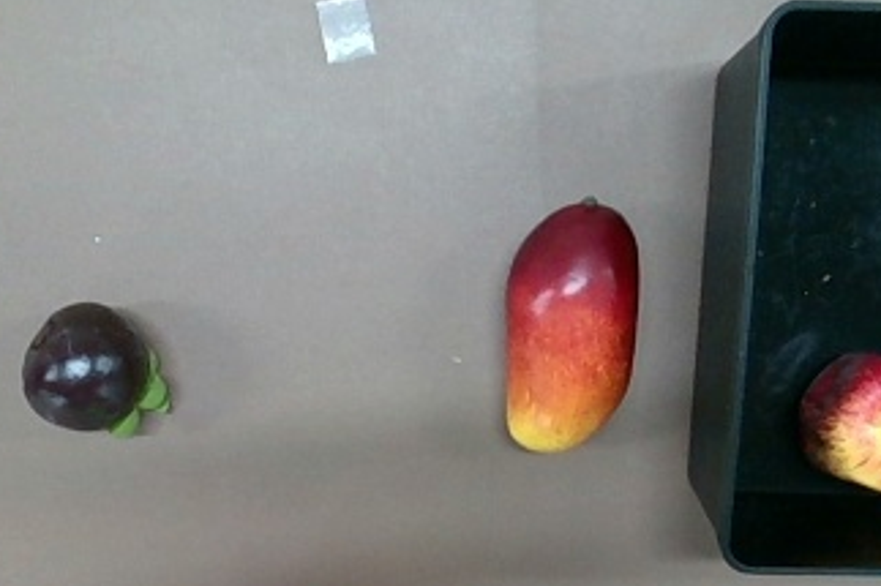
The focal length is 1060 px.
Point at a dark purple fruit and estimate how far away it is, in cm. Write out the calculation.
Position in the image: (85, 366)
Edges: (87, 303), (87, 432)
Size in the image = 432 − 303 = 129 px
Actual size ≈ 6.2 cm
Depth = focal length × actual size / size in the image = 1060 × 6.2 / 129 = 50.9 cm
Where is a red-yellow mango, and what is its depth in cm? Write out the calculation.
Position in the image: (574, 325)
Edges: (572, 205), (572, 448)
Size in the image = 448 − 205 = 243 px
Actual size ≈ 11.5 cm
Depth = focal length × actual size / size in the image = 1060 × 11.5 / 243 = 50.2 cm
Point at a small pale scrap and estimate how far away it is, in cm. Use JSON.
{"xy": [345, 25], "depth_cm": 51.2}
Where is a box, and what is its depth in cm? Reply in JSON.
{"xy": [740, 303], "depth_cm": 44.6}
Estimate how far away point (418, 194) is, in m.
0.53
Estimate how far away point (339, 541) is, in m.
0.57
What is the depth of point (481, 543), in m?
0.57
